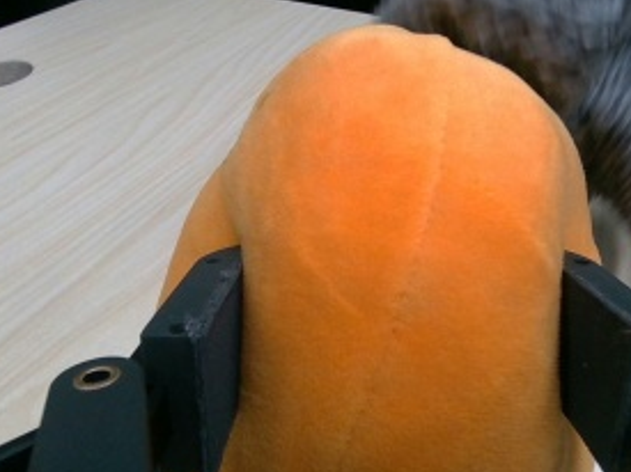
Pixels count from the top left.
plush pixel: [400, 273]
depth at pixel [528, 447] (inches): 2.9
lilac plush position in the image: No lilac plush in view
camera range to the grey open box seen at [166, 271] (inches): Not in the image
